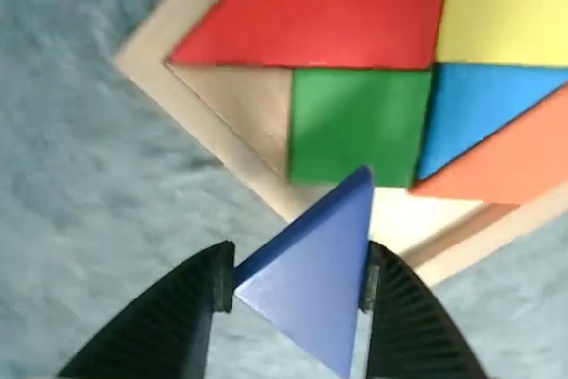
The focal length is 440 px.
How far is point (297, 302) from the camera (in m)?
0.114
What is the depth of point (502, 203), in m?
0.136
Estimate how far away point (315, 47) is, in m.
0.114
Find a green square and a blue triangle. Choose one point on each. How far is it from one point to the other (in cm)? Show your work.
Green square: pixel (355, 118), depth ≈ 12.2 cm
Blue triangle: pixel (477, 98), depth ≈ 11.8 cm
Offset across the image ≈ 3.1 cm
Depth offset = 12.2 − 11.8 = 0.4 cm
Total distance = √(offset across the image² + depth offset²) = √(3.1² + 0.4²) = 3.1 cm
